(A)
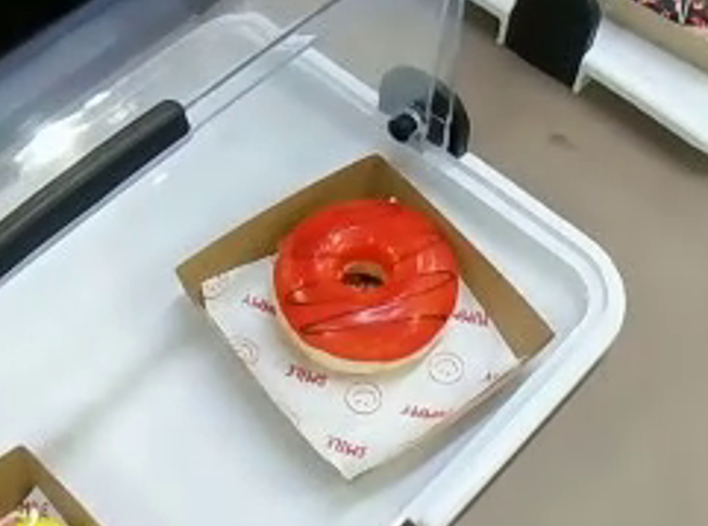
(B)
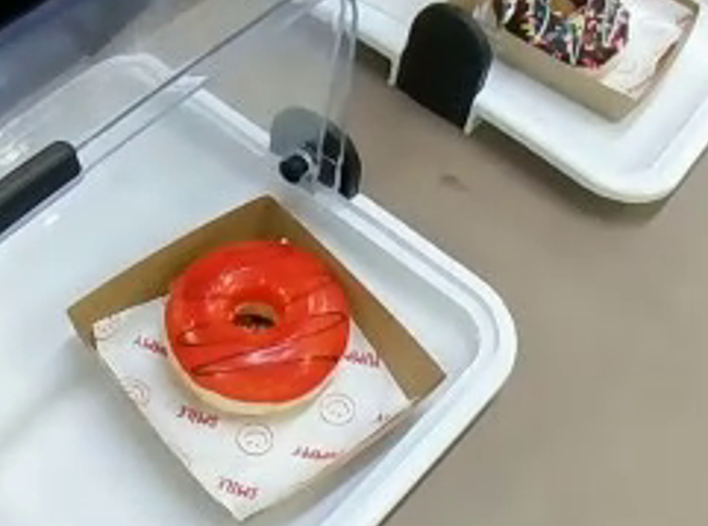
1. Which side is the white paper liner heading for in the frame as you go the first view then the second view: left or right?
left
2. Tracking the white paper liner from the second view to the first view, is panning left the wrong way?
yes
